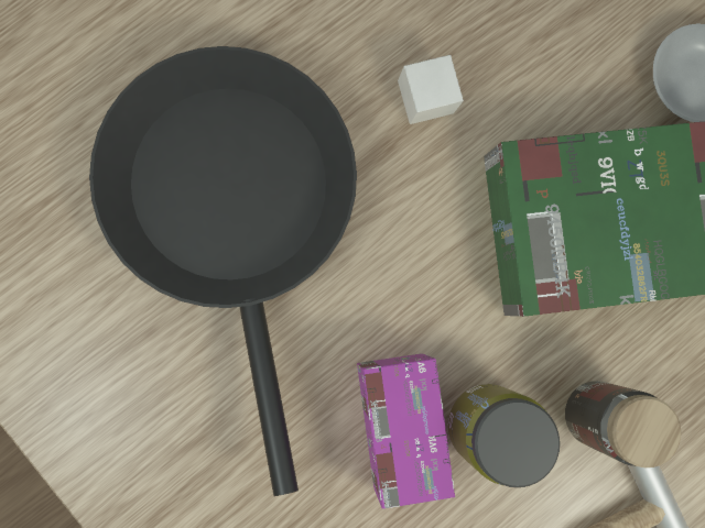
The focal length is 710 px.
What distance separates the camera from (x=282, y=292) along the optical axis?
25.38 inches

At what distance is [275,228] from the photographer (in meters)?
0.689

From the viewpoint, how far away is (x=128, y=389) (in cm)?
67.4

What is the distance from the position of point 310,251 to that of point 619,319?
0.316m

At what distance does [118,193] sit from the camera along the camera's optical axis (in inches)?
26.18

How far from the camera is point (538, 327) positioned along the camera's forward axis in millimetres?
706

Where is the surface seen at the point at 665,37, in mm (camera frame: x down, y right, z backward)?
(-224, 310, -708)

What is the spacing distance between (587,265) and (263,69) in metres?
0.349

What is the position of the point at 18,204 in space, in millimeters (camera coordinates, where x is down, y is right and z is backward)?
(-57, -316, -676)

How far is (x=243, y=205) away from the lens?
0.688m

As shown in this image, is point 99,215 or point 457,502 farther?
point 457,502

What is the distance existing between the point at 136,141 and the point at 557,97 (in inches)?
16.47

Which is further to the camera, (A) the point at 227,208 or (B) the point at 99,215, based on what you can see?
(A) the point at 227,208

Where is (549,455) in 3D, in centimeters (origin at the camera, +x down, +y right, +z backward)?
(16.1, 16.4, -59.7)

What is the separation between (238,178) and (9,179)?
0.707 feet

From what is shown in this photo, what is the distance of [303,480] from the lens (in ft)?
2.232

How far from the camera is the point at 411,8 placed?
0.716 meters

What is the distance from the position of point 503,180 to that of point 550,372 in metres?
0.198

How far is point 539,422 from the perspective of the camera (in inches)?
23.54

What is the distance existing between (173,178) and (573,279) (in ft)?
1.264
